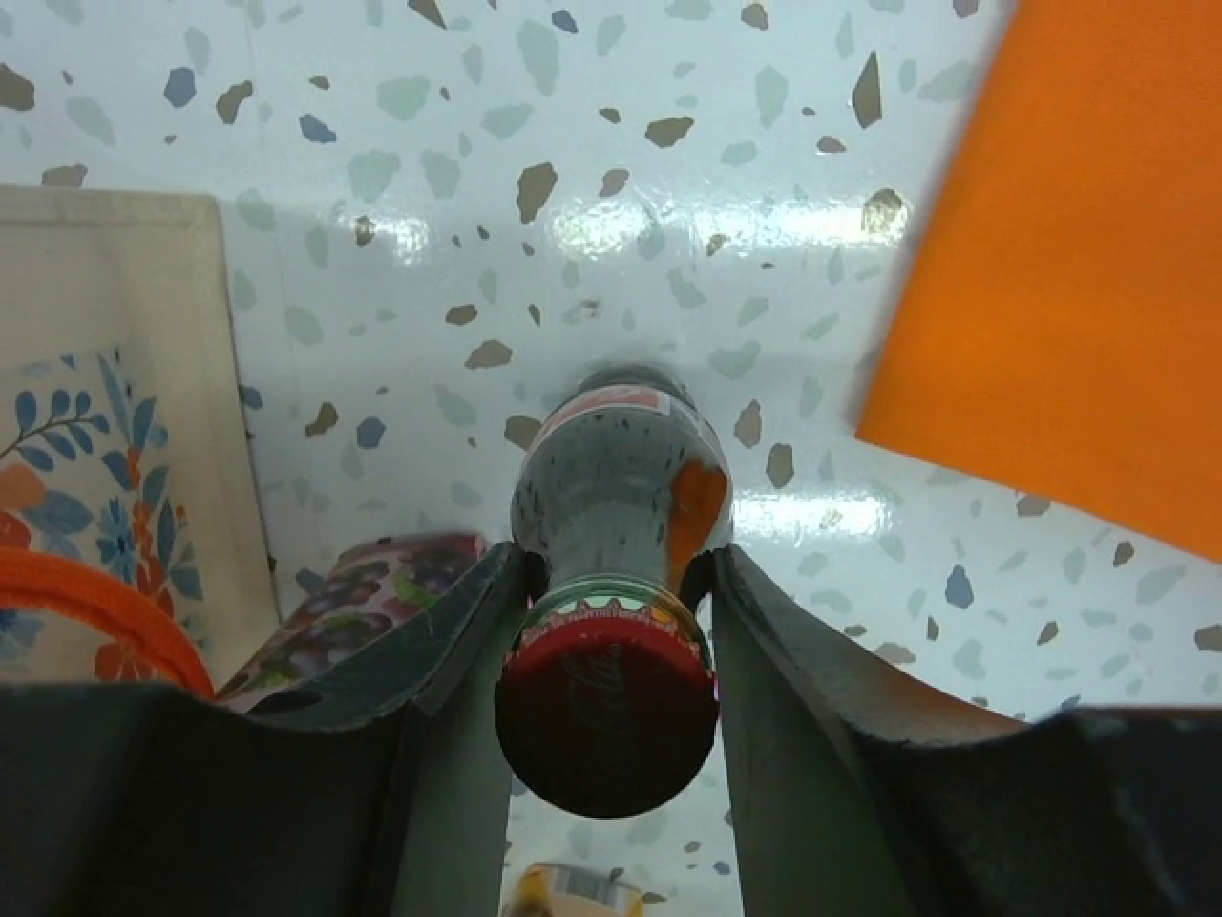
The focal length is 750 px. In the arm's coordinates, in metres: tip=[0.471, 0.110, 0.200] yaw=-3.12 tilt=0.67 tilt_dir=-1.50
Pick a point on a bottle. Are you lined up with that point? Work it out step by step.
Bottle: at (604, 688)
Where the gripper would land if lowered straight down: (618, 560)
Gap right in the picture: about 0.001 m
Gap up in the picture: about -0.003 m
Picture right, in the arm's axes = (cos(yaw), sin(yaw)) = (cos(-3.12), sin(-3.12)) = (-1.000, -0.022)
Picture up, in the arm's axes = (-sin(yaw), cos(yaw)) = (0.022, -1.000)
Move = gap right * picture right + gap up * picture up = 0.001 * (-1.000, -0.022) + (-0.003) * (0.022, -1.000) = (-0.001, 0.003) m
Target = tip + move = (0.471, 0.110) + (-0.001, 0.003) = (0.470, 0.113) m
Distance to move = sqrt((-0.001)^2 + 0.003^2) = 0.003 m
Lined up (within 0.02 m)? 0.003 < 0.02, so yes
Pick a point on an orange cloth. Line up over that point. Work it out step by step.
Orange cloth: at (1051, 367)
Where the gripper would land if lowered straight down: (618, 560)
Gap right in the picture: about 0.161 m
Gap up in the picture: about 0.028 m
Picture right, in the arm's axes = (cos(yaw), sin(yaw)) = (cos(-3.12), sin(-3.12)) = (-1.000, -0.022)
Picture up, in the arm's axes = (-sin(yaw), cos(yaw)) = (0.022, -1.000)
Move = gap right * picture right + gap up * picture up = 0.161 * (-1.000, -0.022) + 0.028 * (0.022, -1.000) = (-0.160, -0.032) m
Target = tip + move = (0.471, 0.110) + (-0.160, -0.032) = (0.311, 0.078) m
Distance to move = sqrt((-0.160)^2 + (-0.032)^2) = 0.163 m
Lined up before moving (within 0.02 m)? 0.163 >= 0.02, so no
